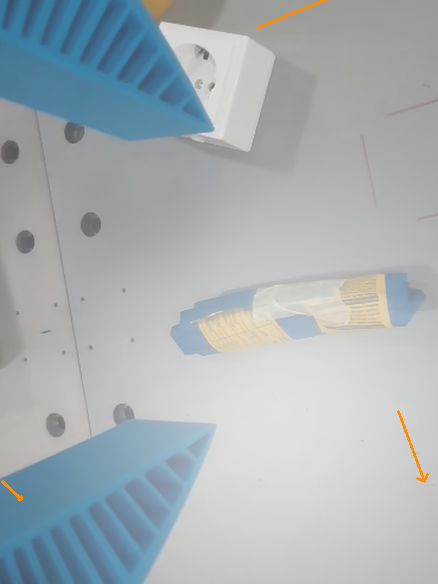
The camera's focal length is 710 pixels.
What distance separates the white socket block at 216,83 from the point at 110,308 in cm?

roughly 18.0 cm

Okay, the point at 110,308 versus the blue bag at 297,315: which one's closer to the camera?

the blue bag at 297,315

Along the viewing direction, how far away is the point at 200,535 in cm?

roughly 49.4 cm

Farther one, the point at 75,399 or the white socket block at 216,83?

the point at 75,399

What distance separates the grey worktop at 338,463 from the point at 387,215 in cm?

roughly 15.6 cm

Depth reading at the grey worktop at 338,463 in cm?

roughly 45.2 cm

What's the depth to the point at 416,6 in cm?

roughly 42.1 cm

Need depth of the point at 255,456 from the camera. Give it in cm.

roughly 47.5 cm

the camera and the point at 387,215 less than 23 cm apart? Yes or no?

no

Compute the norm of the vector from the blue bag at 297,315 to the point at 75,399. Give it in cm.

roughly 19.7 cm

